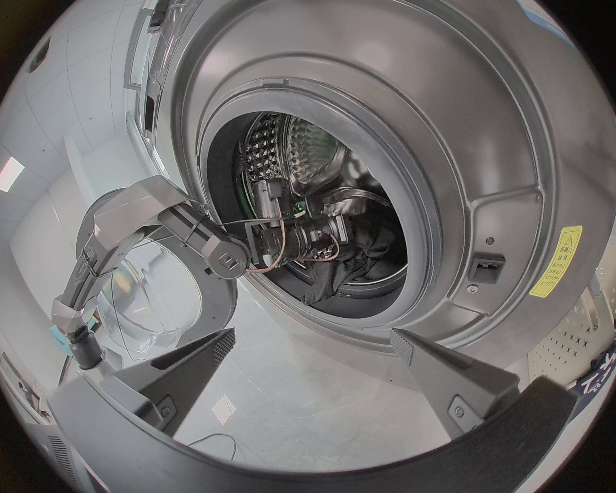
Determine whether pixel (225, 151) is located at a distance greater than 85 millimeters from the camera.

Yes.

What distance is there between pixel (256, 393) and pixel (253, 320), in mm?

Approx. 321 millimeters.

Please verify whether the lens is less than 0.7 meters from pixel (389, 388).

Yes.

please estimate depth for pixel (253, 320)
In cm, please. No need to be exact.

Approx. 69 centimeters.

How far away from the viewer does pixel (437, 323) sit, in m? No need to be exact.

Approx. 0.13 meters.

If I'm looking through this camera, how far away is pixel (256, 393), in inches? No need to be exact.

Approx. 16 inches.

